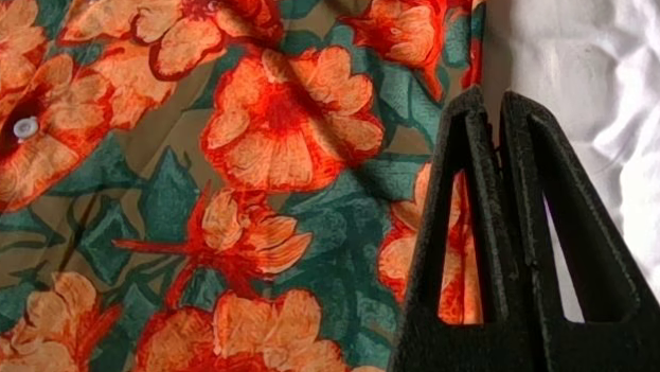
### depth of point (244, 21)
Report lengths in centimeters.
41.1 centimetres.

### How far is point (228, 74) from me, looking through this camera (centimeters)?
40.2 centimetres.

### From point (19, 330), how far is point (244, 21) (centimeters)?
19.7 centimetres.

